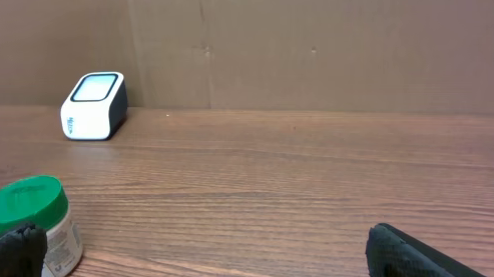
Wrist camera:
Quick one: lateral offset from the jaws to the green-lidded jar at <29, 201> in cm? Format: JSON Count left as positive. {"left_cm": 16.3}
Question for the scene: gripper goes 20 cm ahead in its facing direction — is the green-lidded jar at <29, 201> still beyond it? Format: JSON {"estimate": false}
